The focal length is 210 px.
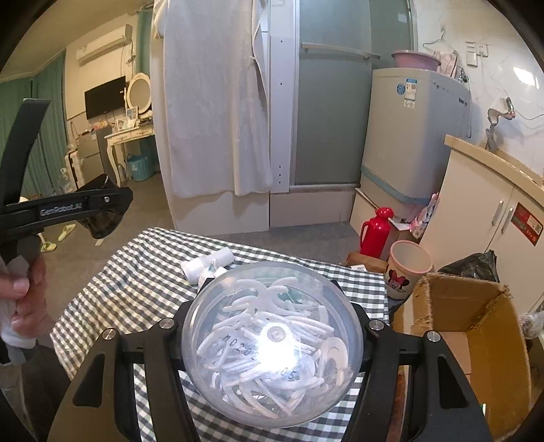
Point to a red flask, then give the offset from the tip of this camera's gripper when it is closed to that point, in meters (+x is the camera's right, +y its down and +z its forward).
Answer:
(375, 233), offset (0.500, -0.014, 0.808)

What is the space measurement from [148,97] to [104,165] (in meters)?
1.012

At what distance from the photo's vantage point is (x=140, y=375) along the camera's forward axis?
0.200 metres

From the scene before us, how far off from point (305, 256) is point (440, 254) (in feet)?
2.419

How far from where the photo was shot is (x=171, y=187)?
3.558 feet

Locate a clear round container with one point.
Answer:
(272, 343)

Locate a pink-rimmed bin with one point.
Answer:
(408, 268)

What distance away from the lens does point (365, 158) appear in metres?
1.139

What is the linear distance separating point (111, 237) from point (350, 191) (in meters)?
1.836

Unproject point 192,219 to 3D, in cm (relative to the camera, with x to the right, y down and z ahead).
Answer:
(-49.0, -5.8, 124.4)

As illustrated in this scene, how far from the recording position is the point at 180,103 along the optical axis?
2.644ft

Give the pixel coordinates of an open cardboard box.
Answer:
[476, 326]

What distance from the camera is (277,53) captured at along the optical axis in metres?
0.802

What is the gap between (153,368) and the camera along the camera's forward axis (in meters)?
0.050

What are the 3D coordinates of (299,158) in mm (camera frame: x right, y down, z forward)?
(161, -411, 1187)

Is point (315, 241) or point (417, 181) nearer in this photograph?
point (417, 181)

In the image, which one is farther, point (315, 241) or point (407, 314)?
point (315, 241)

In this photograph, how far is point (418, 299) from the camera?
0.228m

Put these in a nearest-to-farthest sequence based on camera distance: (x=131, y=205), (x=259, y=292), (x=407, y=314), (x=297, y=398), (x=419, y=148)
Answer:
(x=297, y=398) → (x=259, y=292) → (x=407, y=314) → (x=419, y=148) → (x=131, y=205)

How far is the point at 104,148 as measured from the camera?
187.7 cm

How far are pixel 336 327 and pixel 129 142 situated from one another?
10.047 ft
